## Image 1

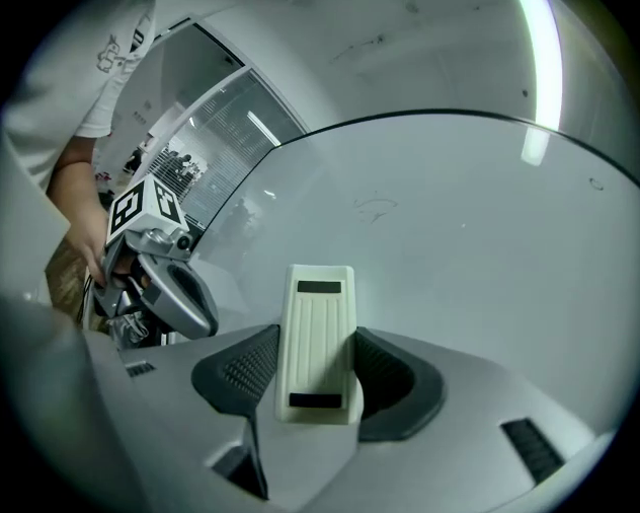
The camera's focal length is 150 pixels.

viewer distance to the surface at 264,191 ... 39.7 centimeters
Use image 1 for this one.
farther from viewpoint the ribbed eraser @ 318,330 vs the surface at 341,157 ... the surface at 341,157
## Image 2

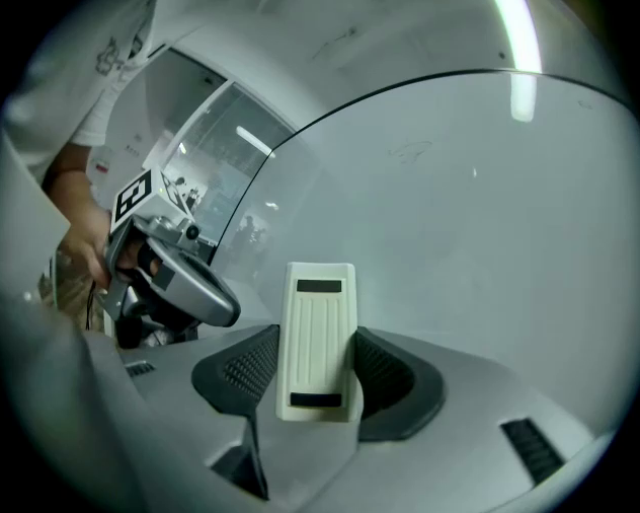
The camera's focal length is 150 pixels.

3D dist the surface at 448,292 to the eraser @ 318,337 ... 9.9 centimeters
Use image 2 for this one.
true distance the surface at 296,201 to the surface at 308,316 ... 22.4 centimeters
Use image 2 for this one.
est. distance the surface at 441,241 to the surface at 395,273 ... 4.4 centimeters
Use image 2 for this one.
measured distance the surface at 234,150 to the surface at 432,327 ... 169.4 centimeters
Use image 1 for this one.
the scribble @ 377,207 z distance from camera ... 16.3 centimeters
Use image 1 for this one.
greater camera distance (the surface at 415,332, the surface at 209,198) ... the surface at 209,198
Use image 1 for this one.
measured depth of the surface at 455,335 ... 7.8 centimeters
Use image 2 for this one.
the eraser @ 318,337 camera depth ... 10.8 centimeters
